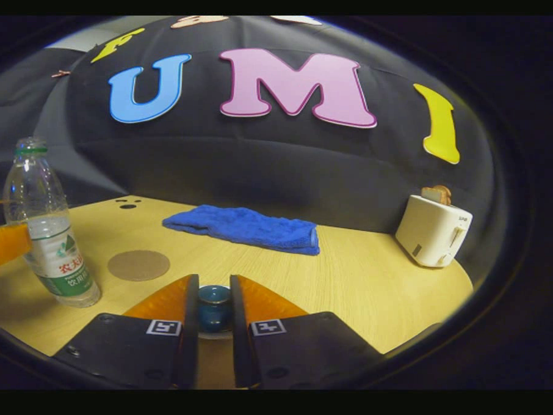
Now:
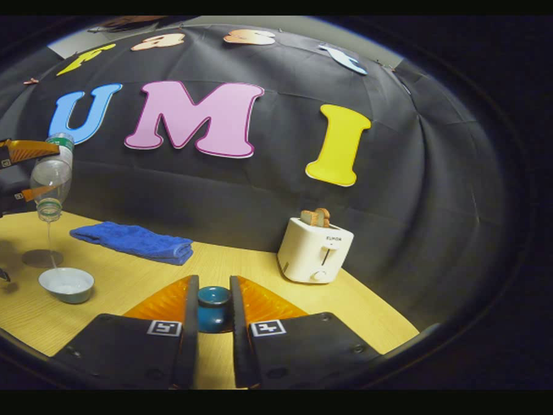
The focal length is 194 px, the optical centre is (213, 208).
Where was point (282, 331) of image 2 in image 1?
on the gripper
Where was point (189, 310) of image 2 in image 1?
on the gripper
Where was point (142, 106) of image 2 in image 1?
[231, 72]
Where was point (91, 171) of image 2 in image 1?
[178, 147]
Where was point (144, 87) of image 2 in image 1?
[222, 54]
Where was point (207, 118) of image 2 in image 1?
[317, 85]
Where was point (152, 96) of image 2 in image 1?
[238, 63]
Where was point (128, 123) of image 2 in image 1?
[217, 92]
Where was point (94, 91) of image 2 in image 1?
[156, 65]
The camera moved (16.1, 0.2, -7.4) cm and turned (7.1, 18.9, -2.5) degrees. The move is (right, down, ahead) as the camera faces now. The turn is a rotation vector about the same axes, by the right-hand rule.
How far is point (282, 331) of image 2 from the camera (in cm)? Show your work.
Match in image 1: it moves with the camera, so can't triangulate
Depth ≈ 6.1 cm
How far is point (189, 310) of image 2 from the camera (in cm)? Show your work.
Match in image 1: it moves with the camera, so can't triangulate
Depth ≈ 8.9 cm
